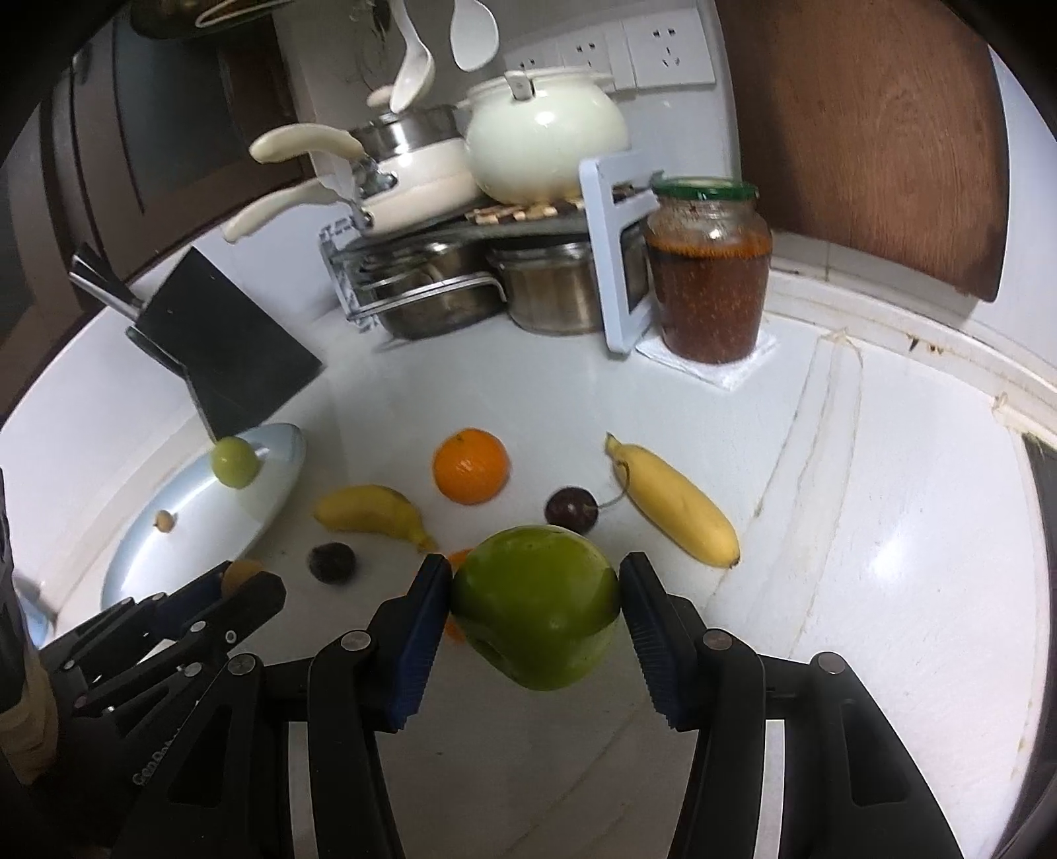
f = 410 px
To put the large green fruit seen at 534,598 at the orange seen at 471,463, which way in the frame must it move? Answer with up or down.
up
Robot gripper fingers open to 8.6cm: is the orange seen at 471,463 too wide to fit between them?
No
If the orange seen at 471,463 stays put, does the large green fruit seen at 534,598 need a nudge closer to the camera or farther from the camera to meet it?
farther
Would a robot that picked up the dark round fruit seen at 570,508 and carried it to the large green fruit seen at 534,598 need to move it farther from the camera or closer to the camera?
closer
